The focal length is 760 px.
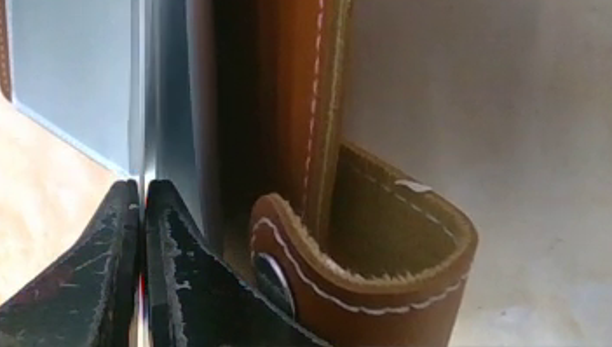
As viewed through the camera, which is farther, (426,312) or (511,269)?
(511,269)

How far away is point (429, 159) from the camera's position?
0.140 metres

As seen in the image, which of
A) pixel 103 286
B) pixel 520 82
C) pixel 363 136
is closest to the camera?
pixel 103 286

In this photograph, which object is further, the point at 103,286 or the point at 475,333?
the point at 475,333

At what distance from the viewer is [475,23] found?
0.407 ft

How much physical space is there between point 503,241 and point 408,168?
0.020 m

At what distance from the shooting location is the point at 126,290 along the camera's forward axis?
0.305 ft

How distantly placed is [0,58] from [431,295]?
0.159 m

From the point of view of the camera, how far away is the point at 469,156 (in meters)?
0.135

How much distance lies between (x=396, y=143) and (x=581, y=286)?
3.7 cm

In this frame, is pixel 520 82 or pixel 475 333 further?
pixel 475 333

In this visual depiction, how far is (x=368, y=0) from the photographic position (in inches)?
5.31

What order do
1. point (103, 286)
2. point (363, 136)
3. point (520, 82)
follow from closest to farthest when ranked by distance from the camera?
point (103, 286)
point (520, 82)
point (363, 136)

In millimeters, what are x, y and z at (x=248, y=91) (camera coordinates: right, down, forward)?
(-11, -15, 138)

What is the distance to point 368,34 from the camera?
13.8 cm

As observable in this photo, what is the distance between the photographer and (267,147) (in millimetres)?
136

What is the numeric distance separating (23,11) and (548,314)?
0.478 ft

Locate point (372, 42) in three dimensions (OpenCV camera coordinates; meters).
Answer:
(0.011, -0.024, 0.138)

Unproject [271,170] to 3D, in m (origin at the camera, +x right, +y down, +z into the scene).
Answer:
(-0.007, -0.001, 0.136)

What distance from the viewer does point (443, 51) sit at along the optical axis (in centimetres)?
12.9

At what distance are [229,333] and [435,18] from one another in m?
0.071

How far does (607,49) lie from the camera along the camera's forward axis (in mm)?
113

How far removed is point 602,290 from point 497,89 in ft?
0.114
